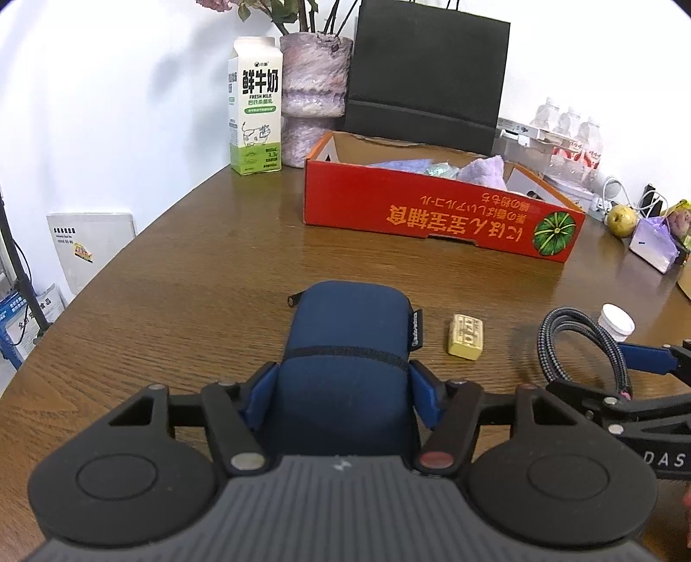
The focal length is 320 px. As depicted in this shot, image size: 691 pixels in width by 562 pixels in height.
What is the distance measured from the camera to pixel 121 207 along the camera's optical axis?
0.706 meters

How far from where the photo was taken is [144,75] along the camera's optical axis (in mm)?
511

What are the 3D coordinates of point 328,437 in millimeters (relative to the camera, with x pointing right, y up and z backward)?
(-6, -57, -114)

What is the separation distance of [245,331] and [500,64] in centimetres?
53.7

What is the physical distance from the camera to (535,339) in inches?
8.62

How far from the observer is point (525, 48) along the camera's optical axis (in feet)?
1.453

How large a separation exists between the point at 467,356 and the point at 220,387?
6.21 inches

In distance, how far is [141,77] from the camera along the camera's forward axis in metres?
0.512

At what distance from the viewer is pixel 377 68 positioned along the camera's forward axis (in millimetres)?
431

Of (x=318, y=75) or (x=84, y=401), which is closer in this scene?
(x=84, y=401)

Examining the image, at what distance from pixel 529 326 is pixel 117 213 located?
0.943m

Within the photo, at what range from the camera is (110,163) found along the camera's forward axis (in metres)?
0.632

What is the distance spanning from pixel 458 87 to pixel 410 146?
0.134 m

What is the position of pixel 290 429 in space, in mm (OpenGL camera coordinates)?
(-21, -55, -118)

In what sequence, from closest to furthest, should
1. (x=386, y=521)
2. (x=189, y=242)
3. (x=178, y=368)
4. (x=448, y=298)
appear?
1. (x=386, y=521)
2. (x=178, y=368)
3. (x=448, y=298)
4. (x=189, y=242)

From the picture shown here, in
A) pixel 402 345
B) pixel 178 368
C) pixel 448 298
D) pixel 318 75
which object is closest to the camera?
pixel 402 345

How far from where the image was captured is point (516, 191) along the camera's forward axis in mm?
466

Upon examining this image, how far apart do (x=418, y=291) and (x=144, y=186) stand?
746 mm

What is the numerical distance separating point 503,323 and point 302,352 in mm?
171

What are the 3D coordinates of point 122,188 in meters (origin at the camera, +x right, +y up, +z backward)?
(-0.583, 0.263, -0.675)

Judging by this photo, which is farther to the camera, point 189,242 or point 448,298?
point 189,242

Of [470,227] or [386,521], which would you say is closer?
[386,521]

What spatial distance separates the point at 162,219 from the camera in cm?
33.8
